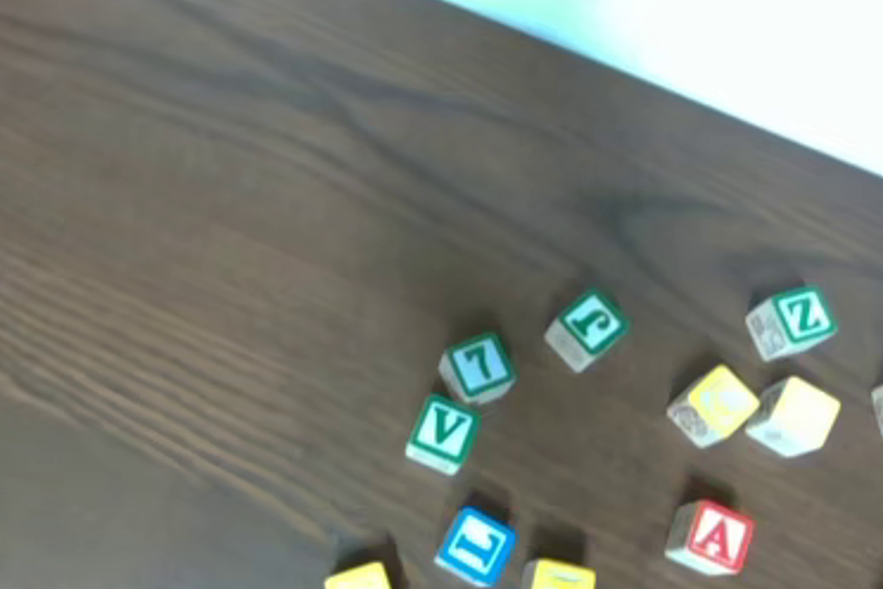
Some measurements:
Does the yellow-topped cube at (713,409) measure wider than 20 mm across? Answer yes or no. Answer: yes
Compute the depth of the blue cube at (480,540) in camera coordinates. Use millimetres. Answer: From the viewpoint of this photo, the blue cube at (480,540) is 389 mm away.
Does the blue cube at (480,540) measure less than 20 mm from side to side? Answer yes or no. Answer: no
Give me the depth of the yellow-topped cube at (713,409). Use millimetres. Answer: Along the camera's viewing axis, the yellow-topped cube at (713,409) is 410 mm out.
